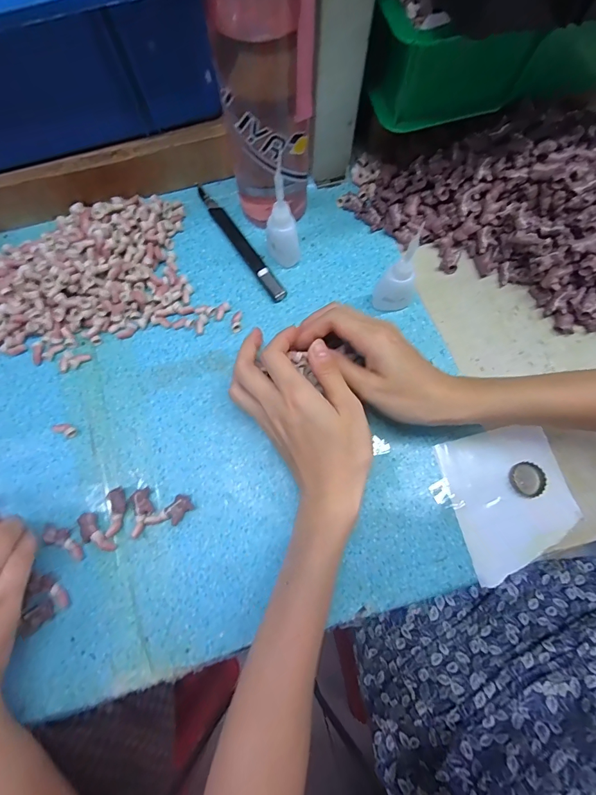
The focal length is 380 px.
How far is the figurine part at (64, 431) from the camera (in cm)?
33.4
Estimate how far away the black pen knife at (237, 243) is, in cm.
38.5
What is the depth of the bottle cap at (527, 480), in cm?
32.0
